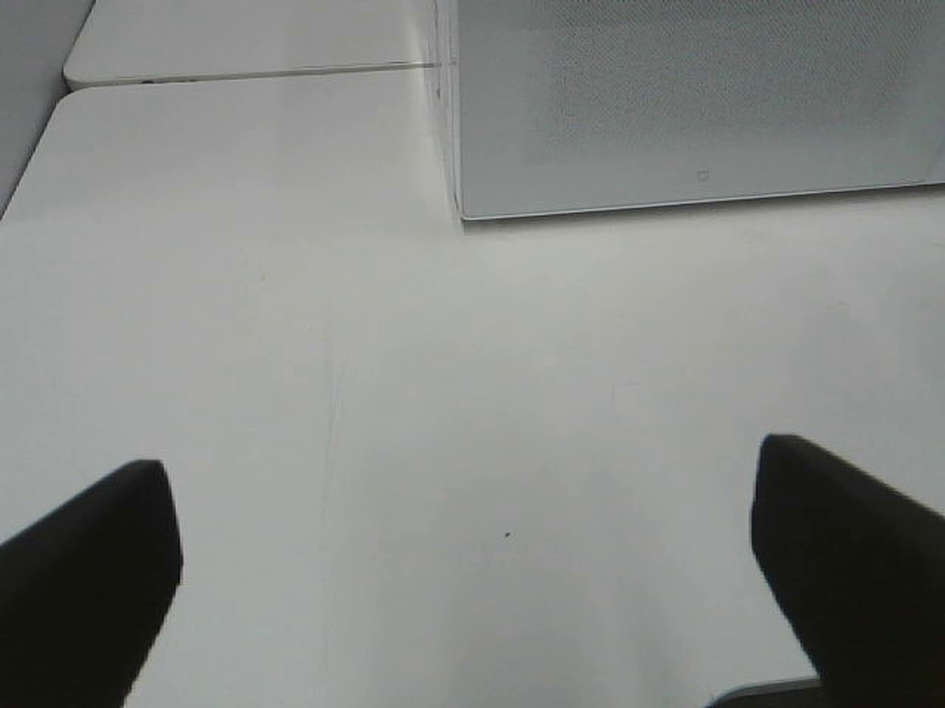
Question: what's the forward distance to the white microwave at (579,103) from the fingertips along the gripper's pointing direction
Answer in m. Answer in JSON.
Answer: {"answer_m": 0.384}

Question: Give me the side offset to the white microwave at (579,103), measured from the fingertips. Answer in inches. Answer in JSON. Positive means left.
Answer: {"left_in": -3.0}

